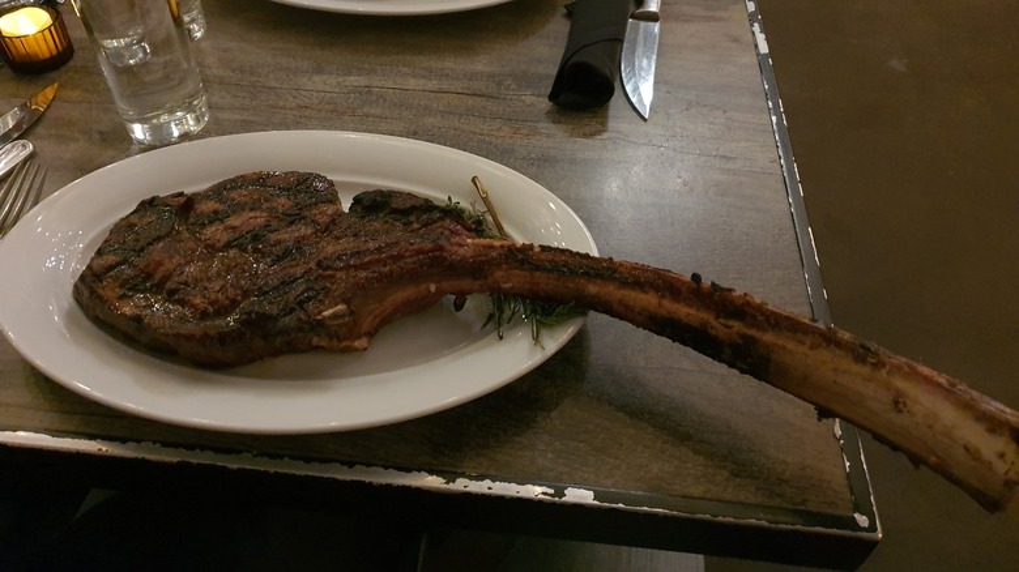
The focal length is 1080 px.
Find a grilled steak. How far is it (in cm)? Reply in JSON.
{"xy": [267, 267], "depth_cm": 60.1}
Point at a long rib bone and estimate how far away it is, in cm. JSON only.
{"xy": [759, 354], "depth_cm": 54.4}
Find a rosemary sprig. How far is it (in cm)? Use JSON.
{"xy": [507, 301], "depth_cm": 61.9}
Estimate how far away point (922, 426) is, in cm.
50.3
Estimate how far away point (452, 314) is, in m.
0.637
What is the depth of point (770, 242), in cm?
71.6
